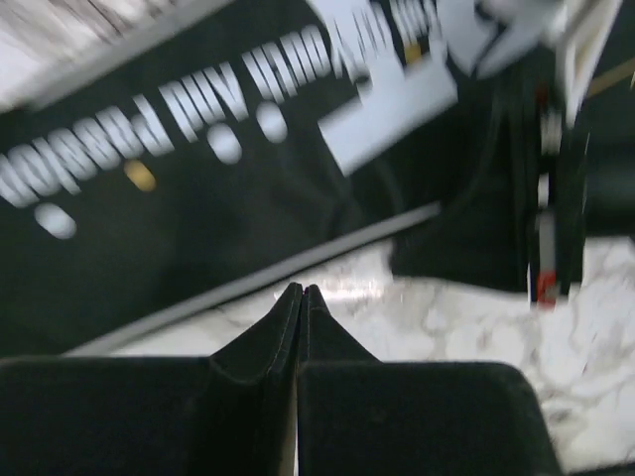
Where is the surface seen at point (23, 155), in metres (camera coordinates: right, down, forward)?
(-0.140, -0.041, 0.181)

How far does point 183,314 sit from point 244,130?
0.356 feet

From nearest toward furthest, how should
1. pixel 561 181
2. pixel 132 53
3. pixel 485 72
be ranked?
1. pixel 561 181
2. pixel 132 53
3. pixel 485 72

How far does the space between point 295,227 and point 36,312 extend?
0.141 metres

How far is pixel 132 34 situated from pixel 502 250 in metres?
0.217

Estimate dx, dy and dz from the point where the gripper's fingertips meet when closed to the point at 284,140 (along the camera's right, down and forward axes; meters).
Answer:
(-0.014, -0.076, 0.067)

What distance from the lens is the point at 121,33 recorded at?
0.185 m

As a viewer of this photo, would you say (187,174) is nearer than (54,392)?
No

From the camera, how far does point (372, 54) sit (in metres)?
0.206

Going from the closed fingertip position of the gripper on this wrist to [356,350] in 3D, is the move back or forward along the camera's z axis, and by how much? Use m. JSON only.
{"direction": "back", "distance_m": 0.065}

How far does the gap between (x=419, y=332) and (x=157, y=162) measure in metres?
0.204

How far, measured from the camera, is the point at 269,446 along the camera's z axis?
0.204 ft

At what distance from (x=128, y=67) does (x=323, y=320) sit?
0.541 ft

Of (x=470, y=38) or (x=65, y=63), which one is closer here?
(x=65, y=63)

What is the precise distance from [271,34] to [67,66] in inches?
3.85

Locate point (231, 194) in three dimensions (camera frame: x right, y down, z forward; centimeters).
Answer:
(-4.9, -2.6, 21.4)

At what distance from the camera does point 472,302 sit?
29.0cm

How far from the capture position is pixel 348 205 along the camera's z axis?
23.4cm

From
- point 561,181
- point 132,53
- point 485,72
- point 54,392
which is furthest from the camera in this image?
point 485,72

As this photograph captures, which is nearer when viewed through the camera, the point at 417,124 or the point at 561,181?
the point at 561,181

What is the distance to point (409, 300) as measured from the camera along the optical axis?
0.270 metres

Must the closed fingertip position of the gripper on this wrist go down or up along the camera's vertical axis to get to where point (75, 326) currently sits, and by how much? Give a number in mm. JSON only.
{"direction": "down", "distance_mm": 25}

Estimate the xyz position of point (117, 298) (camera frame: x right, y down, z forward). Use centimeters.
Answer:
(-10.8, 3.0, 20.6)

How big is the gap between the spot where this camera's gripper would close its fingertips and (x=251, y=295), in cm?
9.0

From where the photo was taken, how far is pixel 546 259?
18.1 centimetres

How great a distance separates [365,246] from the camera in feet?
0.814

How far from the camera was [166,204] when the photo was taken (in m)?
0.205
